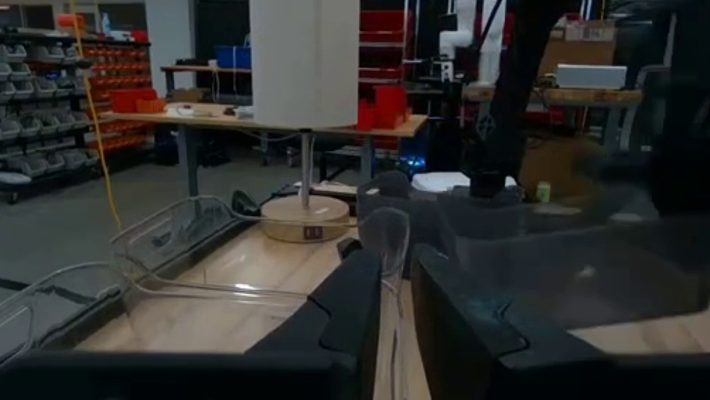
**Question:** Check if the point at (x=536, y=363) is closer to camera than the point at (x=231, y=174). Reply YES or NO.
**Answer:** YES

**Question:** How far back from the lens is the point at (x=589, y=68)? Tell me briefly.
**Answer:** The point at (x=589, y=68) sits 206cm from the camera.

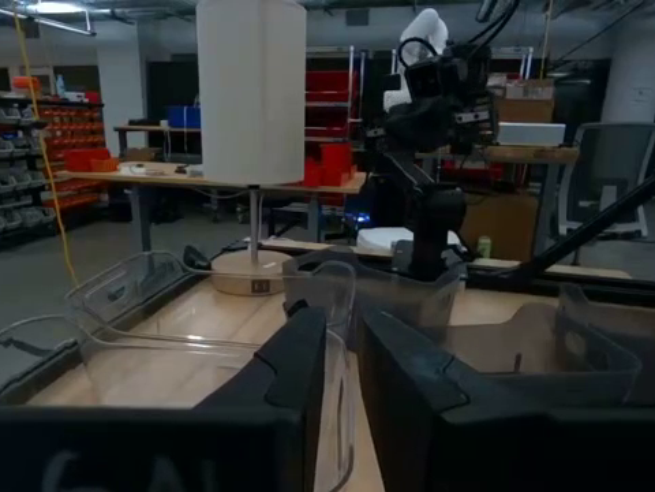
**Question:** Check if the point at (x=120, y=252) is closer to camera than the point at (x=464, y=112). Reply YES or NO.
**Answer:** NO

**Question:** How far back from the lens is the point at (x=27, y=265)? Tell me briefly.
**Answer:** The point at (x=27, y=265) sits 327cm from the camera.

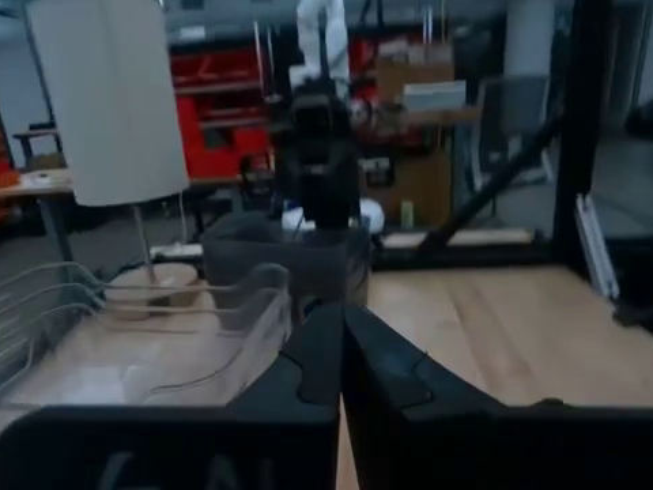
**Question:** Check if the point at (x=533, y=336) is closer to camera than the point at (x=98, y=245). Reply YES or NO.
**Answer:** YES

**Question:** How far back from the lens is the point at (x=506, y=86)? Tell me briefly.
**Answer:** The point at (x=506, y=86) sits 260cm from the camera.

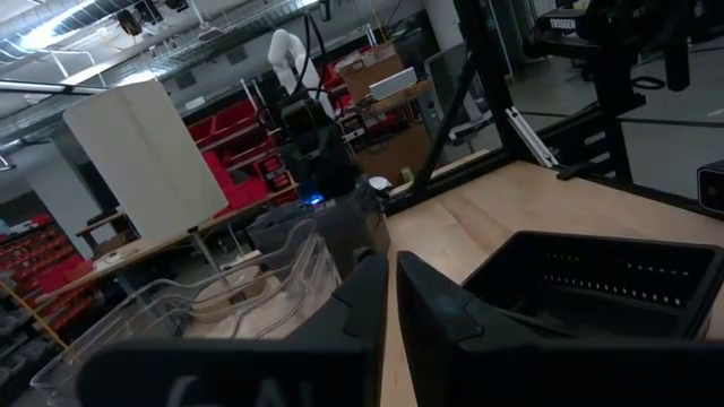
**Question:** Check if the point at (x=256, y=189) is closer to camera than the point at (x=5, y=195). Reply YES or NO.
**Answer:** YES

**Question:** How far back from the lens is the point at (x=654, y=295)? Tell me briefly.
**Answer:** The point at (x=654, y=295) sits 31cm from the camera.

